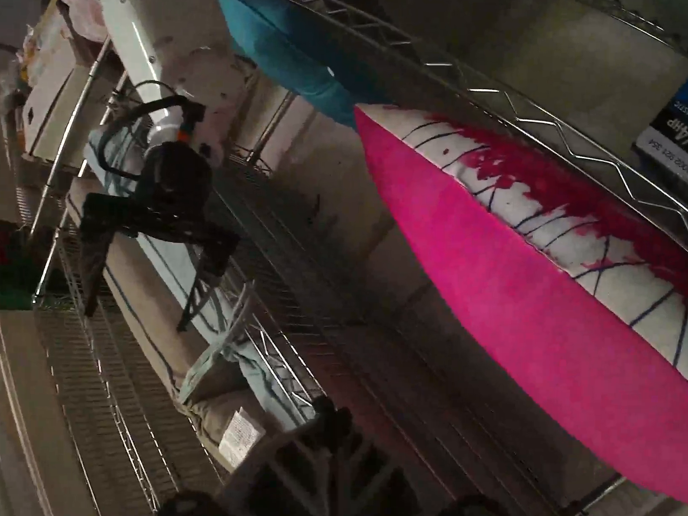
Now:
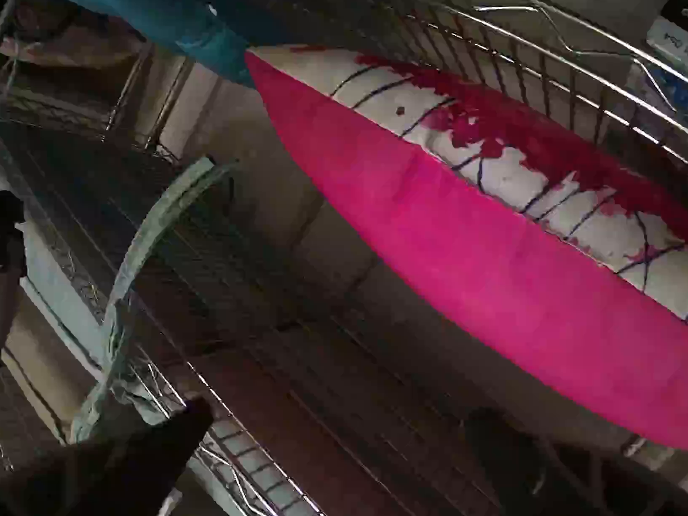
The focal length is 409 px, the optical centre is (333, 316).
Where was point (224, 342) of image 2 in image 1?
[308, 326]
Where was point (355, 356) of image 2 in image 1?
[406, 356]
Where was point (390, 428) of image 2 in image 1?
[428, 414]
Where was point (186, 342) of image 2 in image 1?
[279, 322]
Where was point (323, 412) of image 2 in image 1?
[377, 390]
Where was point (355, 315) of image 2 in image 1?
[410, 324]
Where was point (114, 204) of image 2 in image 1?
[229, 210]
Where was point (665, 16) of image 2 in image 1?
[653, 125]
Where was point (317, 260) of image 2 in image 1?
[382, 273]
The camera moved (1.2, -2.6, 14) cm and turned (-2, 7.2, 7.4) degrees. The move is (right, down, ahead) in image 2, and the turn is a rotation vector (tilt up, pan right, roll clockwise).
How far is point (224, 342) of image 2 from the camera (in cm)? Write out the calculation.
Match in image 1: (308, 326)
Lens distortion: small
With the camera's turn undone = (308, 326) rotated by (2, -7.2, -7.4) degrees = (256, 318)
Disparity in x = 256 - 224 = 32 px
Pixels from centre = 256 - 333 = -77 px
Depth = (focal length × move right - pixels from centre × move ahead) / disparity = (409 × 1.2 - (-77) × 14) / 32 = (490.8 - (-1078)) / 32 = 1568.8 / 32 = 49.0 cm
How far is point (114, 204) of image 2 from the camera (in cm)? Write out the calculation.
Match in image 1: (229, 210)
Lens distortion: too large to triangulate
Depth ≈ 60.7 cm
